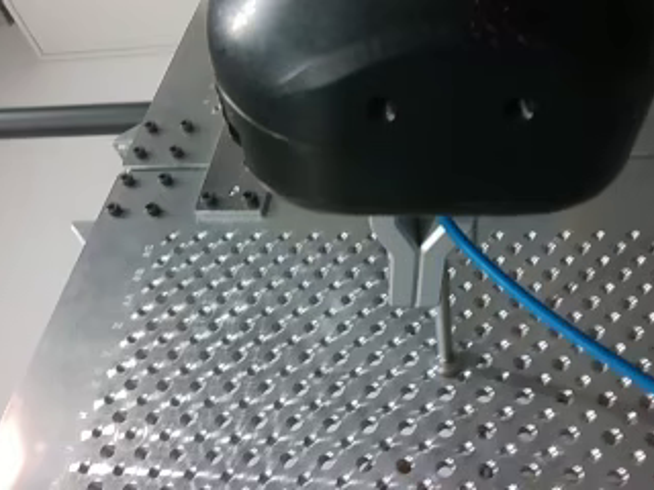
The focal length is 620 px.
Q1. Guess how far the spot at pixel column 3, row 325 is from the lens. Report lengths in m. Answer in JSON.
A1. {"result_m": 1.38}

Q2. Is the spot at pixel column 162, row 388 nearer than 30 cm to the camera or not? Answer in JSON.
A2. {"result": false}

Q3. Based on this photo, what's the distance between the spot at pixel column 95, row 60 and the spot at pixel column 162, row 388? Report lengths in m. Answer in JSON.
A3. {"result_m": 1.80}

